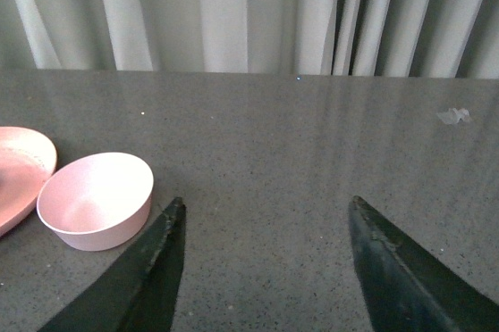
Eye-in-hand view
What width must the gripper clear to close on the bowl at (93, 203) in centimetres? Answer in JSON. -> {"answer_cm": 11.8}
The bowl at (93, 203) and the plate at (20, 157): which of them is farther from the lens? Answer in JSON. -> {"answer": "plate"}
